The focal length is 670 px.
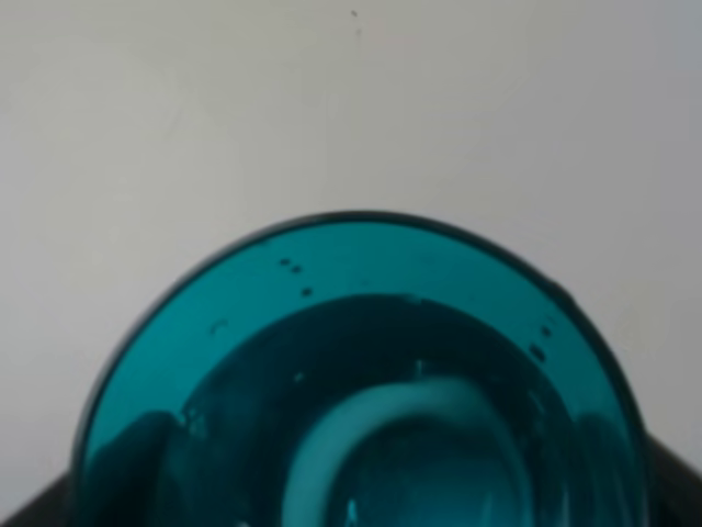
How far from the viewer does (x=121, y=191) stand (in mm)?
206

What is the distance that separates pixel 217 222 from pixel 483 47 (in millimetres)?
95

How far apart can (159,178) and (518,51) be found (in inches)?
4.51

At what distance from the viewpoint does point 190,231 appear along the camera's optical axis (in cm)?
19.6

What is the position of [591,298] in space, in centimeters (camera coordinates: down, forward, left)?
(0.8, 17.0, -6.0)

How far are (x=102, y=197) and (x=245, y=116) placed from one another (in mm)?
50

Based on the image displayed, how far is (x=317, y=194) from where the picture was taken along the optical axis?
0.195 m

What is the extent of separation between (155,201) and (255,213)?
3.2cm

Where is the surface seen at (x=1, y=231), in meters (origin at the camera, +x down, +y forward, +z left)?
(-0.011, 0.214, 0.111)

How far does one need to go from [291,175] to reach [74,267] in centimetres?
7.0

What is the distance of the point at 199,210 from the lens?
19.8 cm

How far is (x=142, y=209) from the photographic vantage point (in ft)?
0.664

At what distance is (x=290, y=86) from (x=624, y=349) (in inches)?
4.87

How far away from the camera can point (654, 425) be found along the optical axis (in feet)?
0.516

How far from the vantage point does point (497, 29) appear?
7.98 inches

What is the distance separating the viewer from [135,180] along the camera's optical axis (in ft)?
0.678

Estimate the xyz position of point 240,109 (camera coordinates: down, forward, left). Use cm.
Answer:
(-4.9, 20.9, 3.5)

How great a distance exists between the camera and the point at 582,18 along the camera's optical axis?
19.8 cm
